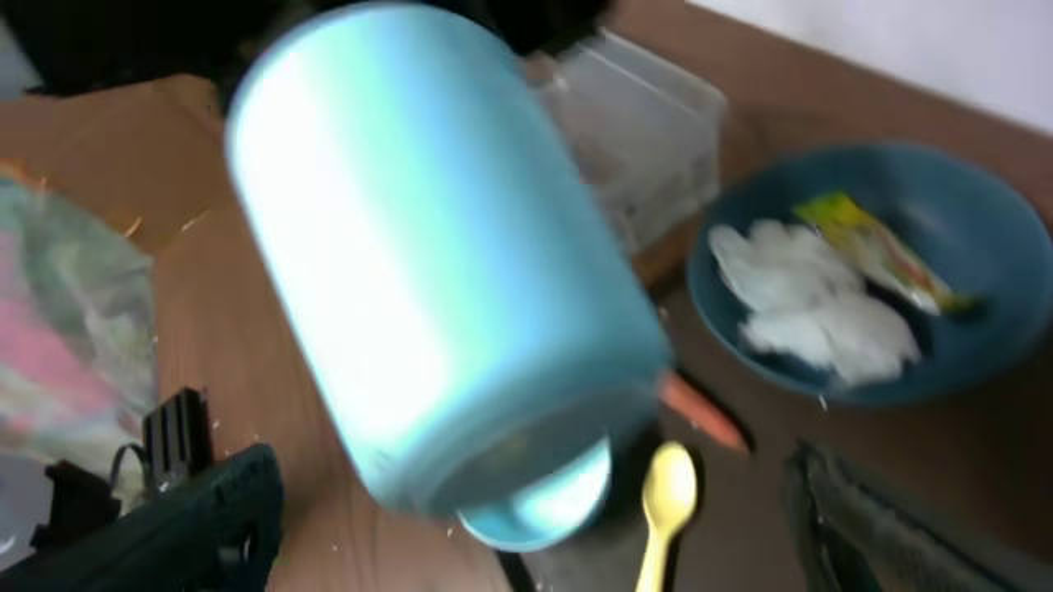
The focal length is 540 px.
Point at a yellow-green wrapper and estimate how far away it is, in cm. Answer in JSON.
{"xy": [872, 247], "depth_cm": 35.9}
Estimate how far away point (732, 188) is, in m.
0.412
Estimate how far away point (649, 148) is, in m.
0.532
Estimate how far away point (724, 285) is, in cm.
40.1
